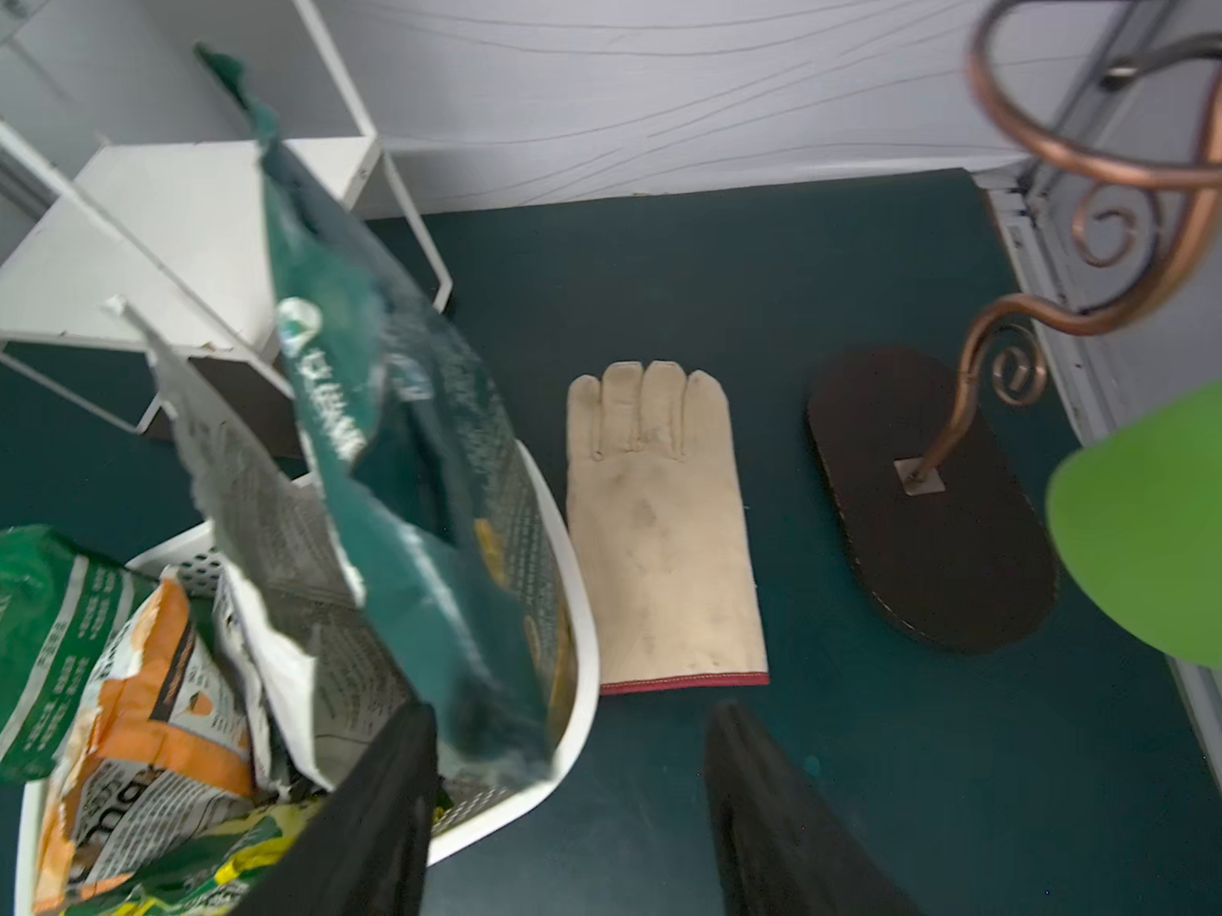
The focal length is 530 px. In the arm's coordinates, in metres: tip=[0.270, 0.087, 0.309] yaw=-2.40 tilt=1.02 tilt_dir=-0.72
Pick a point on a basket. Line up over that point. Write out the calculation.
Basket: at (483, 810)
Where the gripper would land: (634, 772)
Gap right in the picture ≈ -0.083 m
Gap up in the picture ≈ -0.019 m
Picture right, in the arm's axes = (cos(yaw), sin(yaw)) = (cos(-2.40), sin(-2.40)) = (-0.737, -0.675)
Picture up, in the arm's axes = (-sin(yaw), cos(yaw)) = (0.675, -0.737)
Move = gap right · picture right + gap up · picture up = -0.083 · (-0.737, -0.675) + (-0.019) · (0.675, -0.737) = (0.048, 0.070) m
Goal = tip + move = (0.270, 0.087) + (0.048, 0.070) = (0.318, 0.157) m
Distance to move = √(0.048² + 0.070²) = 0.085 m
Lined up before moving (within 0.02 m)? 0.085 ≥ 0.02, so no
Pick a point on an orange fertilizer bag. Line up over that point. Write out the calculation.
Orange fertilizer bag: at (154, 777)
Where the gripper would land: (634, 772)
Gap right in the picture ≈ -0.250 m
Gap up in the picture ≈ -0.005 m
Picture right, in the arm's axes = (cos(yaw), sin(yaw)) = (cos(-2.40), sin(-2.40)) = (-0.737, -0.675)
Picture up, in the arm's axes = (-sin(yaw), cos(yaw)) = (0.675, -0.737)
Move = gap right · picture right + gap up · picture up = -0.250 · (-0.737, -0.675) + (-0.005) · (0.675, -0.737) = (0.181, 0.172) m
Goal = tip + move = (0.270, 0.087) + (0.181, 0.172) = (0.451, 0.259) m
Distance to move = √(0.181² + 0.172²) = 0.250 m
Lined up before moving (within 0.02 m)? 0.250 ≥ 0.02, so no
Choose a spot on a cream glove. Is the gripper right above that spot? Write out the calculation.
Cream glove: at (655, 493)
Where the gripper would land: (634, 772)
Gap right in the picture ≈ 0.030 m
Gap up in the picture ≈ 0.178 m
Picture right, in the arm's axes = (cos(yaw), sin(yaw)) = (cos(-2.40), sin(-2.40)) = (-0.737, -0.675)
Picture up, in the arm's axes = (-sin(yaw), cos(yaw)) = (0.675, -0.737)
Move = gap right · picture right + gap up · picture up = 0.030 · (-0.737, -0.675) + 0.178 · (0.675, -0.737) = (0.098, -0.151) m
Goal = tip + move = (0.270, 0.087) + (0.098, -0.151) = (0.368, -0.064) m
Distance to move = √(0.098² + (-0.151)²) = 0.180 m
Lined up (within 0.02 m)? 0.180 ≥ 0.02, so no
